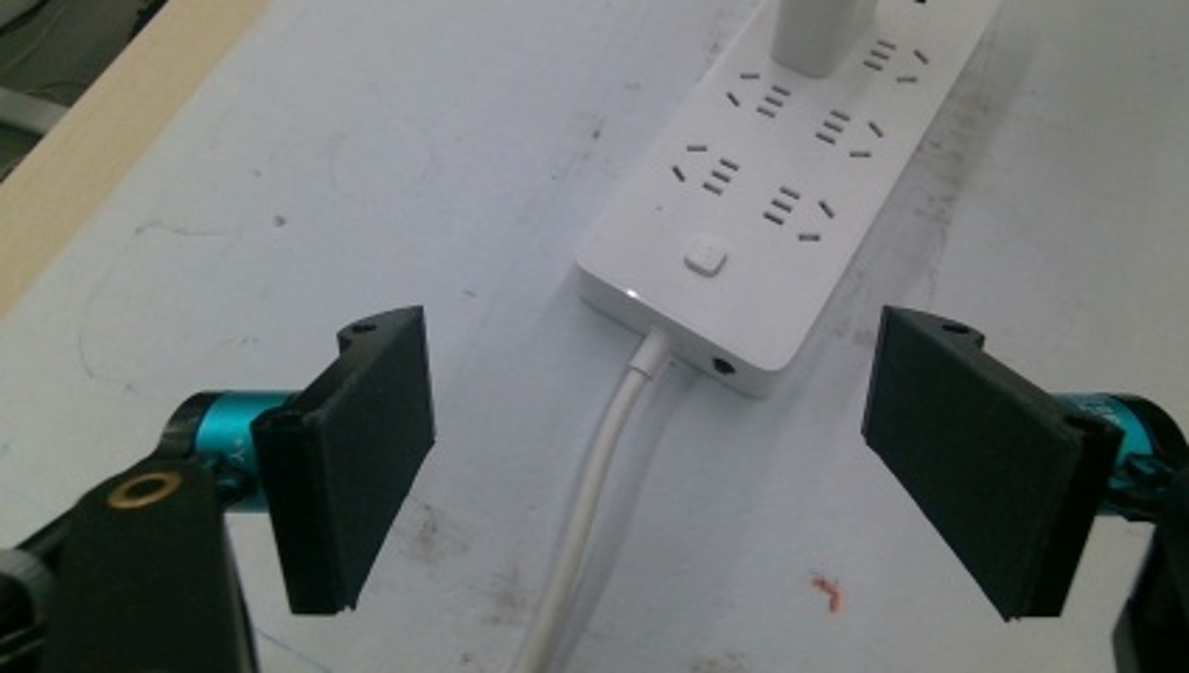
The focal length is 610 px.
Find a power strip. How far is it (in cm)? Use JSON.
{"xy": [719, 245], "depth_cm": 21.6}
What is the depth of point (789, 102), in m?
0.240
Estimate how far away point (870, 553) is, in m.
0.203
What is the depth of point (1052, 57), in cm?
27.3
